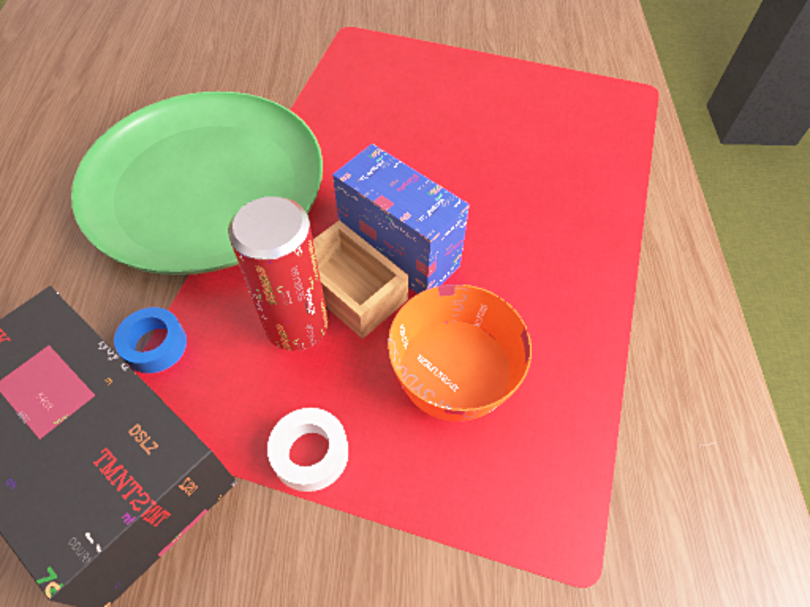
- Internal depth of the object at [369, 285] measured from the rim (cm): 3.1
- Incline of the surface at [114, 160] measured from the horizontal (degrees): 24
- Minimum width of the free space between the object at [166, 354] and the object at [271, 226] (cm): 6.4
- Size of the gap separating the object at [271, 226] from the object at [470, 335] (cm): 5.8
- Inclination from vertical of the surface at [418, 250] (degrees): 0
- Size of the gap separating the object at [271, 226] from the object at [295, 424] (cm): 5.7
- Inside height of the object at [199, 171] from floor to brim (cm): 2.1
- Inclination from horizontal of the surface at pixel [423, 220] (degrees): 0
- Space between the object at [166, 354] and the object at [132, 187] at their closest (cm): 3.3
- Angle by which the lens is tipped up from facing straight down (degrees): 32
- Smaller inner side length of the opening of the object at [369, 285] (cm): 4.1
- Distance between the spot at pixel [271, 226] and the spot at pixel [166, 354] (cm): 15.7
